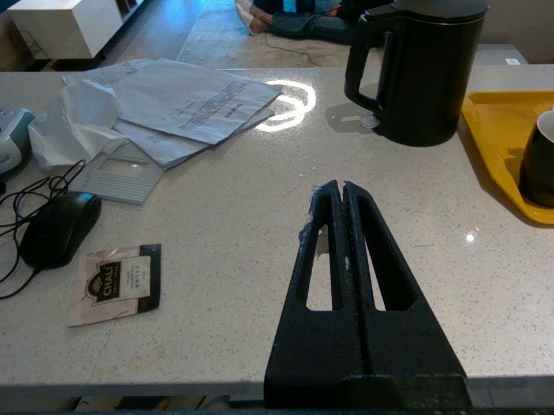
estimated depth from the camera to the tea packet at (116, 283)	16.7 in
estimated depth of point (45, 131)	23.1 in
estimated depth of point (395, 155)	21.4 in
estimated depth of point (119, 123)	24.7 in
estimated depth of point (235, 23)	119.1 in
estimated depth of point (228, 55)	104.4 in
